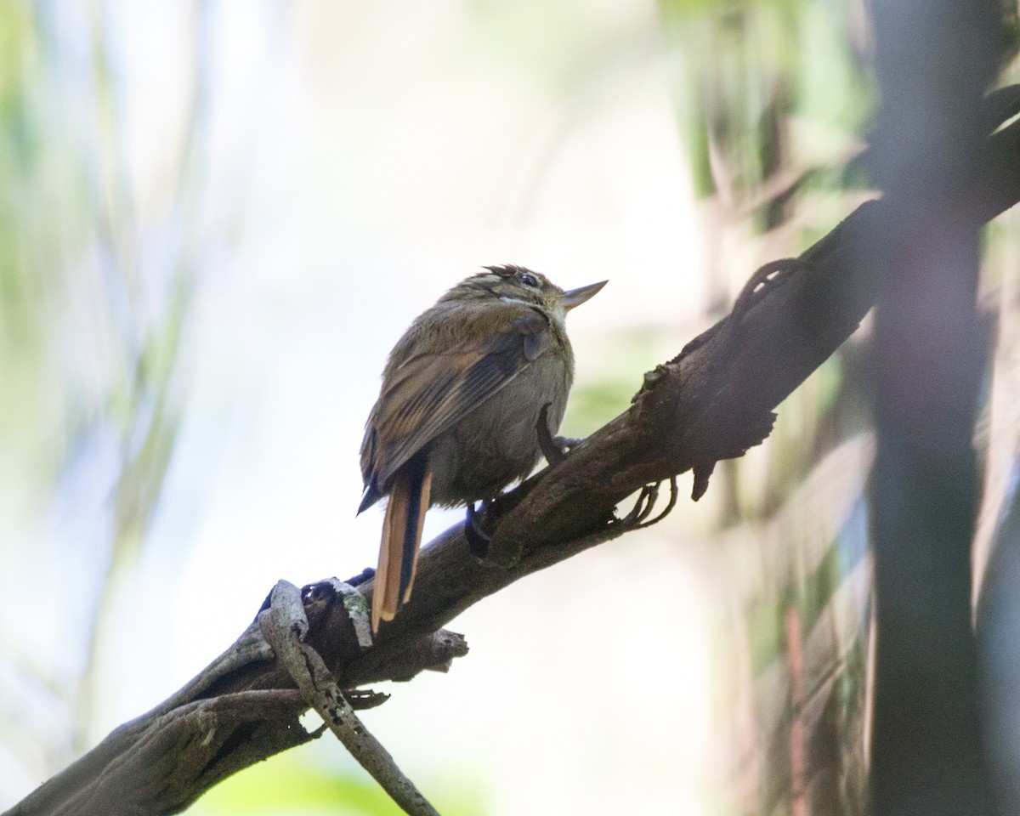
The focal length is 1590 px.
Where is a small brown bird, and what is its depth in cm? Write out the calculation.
Pixel: (462, 407)
Edge pixels: (373, 631), (535, 272)
Span in pixels = sqrt((535 - 373)^2 + (631 - 272)^2) = 394 px
Actual span: about 12.0 cm
Distance = focal length * actual span / span in pixels = 1590 * 12.0 / 394 = 48.4 cm
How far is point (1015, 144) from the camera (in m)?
0.251
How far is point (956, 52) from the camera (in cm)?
24.1
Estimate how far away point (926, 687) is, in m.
0.232
